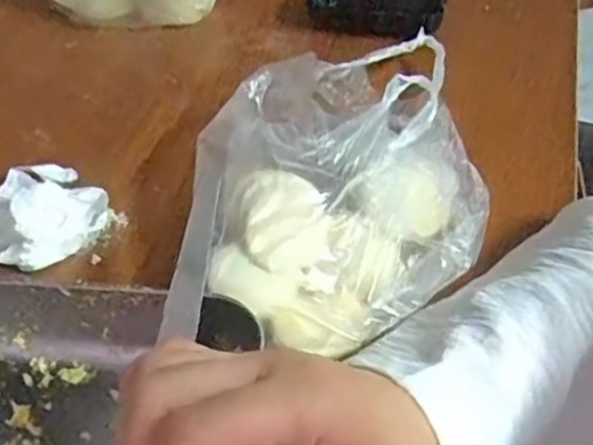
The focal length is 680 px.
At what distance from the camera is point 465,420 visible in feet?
0.862

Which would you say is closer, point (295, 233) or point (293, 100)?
point (295, 233)

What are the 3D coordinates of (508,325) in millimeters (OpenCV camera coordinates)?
(95, 46, 300)

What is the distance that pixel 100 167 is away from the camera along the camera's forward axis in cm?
48.1

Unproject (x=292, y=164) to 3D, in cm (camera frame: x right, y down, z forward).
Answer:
(-0.2, -3.3, 39.3)

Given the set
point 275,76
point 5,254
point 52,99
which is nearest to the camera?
point 5,254

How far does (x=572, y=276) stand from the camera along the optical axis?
1.044 feet

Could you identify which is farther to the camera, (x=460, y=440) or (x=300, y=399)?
(x=460, y=440)

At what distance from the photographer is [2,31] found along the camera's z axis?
22.80 inches

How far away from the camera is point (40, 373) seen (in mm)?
362

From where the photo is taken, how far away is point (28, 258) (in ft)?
1.318

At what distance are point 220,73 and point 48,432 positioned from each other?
29.3 cm

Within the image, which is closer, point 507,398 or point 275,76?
point 507,398

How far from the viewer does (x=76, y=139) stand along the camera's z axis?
1.631 feet

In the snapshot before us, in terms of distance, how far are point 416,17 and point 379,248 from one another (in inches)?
11.15

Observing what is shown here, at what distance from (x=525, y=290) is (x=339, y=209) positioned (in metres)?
0.109

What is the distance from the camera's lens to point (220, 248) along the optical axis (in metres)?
0.360

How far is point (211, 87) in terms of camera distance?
520mm

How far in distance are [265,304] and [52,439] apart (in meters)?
0.121

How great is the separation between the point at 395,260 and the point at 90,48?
1.076 feet

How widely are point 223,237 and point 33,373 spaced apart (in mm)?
121

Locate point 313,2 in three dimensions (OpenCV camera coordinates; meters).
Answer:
(0.015, -0.189, 0.586)

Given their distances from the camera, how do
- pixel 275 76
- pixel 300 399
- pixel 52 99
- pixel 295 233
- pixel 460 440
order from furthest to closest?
pixel 52 99 > pixel 275 76 > pixel 295 233 > pixel 460 440 > pixel 300 399
